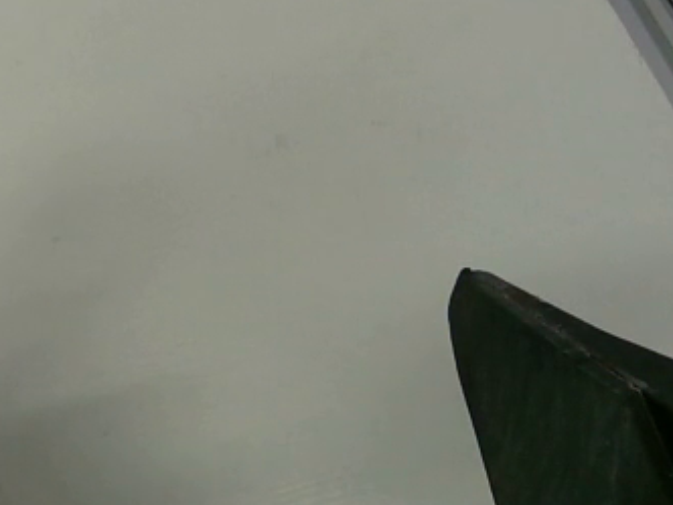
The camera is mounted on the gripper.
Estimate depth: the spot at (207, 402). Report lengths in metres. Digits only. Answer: 0.466
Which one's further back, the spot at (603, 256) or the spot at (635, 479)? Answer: spot at (603, 256)
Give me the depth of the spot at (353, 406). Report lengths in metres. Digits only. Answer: 0.459
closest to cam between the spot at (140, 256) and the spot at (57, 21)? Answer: spot at (140, 256)
